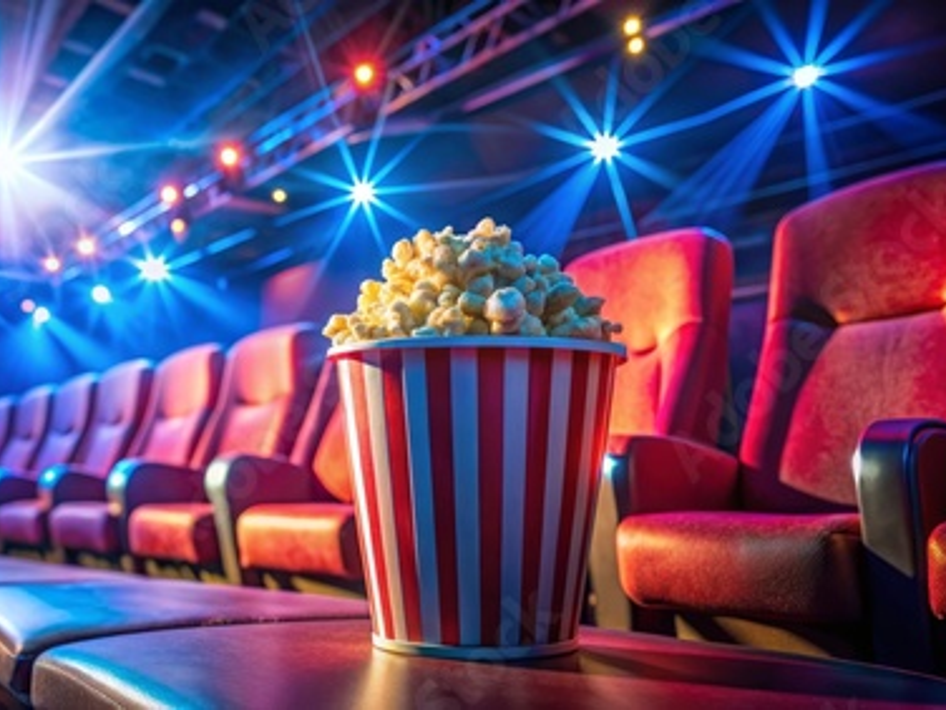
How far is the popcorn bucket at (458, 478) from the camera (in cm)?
46.3
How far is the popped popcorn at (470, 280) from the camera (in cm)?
50.0
